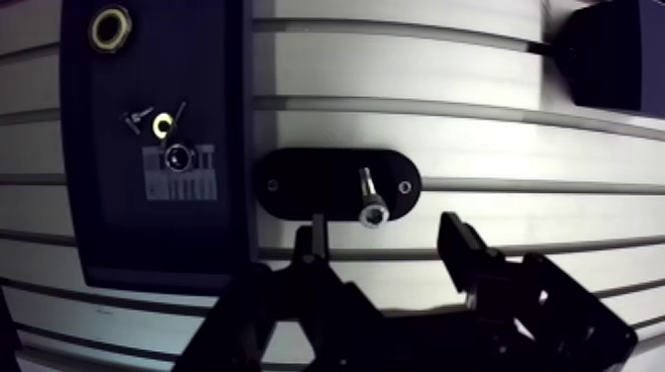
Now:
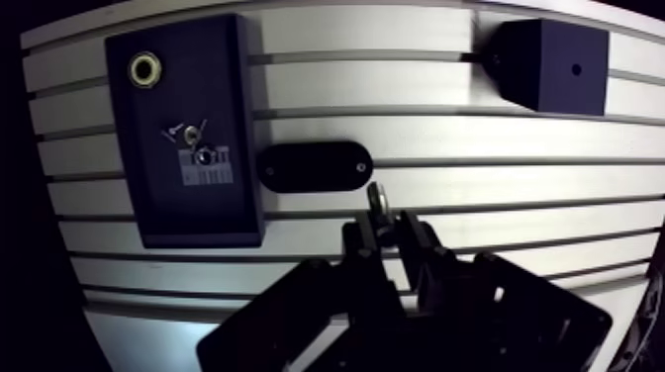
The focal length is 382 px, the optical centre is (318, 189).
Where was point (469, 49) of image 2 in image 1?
[539, 38]
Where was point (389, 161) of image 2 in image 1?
[439, 181]
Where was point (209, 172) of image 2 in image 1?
[183, 182]
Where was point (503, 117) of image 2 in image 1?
[575, 129]
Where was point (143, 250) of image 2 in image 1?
[87, 288]
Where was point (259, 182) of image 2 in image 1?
[256, 202]
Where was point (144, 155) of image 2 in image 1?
[96, 153]
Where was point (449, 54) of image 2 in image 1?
[516, 42]
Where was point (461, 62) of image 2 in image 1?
[531, 53]
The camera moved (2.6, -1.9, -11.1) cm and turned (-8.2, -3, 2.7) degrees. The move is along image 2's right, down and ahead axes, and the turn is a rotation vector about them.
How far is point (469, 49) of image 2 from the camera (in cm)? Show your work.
Same point in image 1: (539, 38)
Lens distortion: too large to triangulate
Estimated depth: about 30.6 cm
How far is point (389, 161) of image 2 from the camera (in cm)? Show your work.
Same point in image 1: (439, 181)
Lens distortion: small
With the camera's turn undone = (439, 181) rotated by (8.2, 3, -2.7) degrees = (462, 119)
Disparity in x = 462 - 389 = 73 px
Pixels from centre = 462 - 318 = 144 px
Depth = (focal length * move right - pixels from centre * move ahead) / disparity = (382 * 2.6 - 144 * (-11.1)) / 73 = (993.2 - (-1598.4)) / 73 = 2591.6 / 73 = 35.5 cm
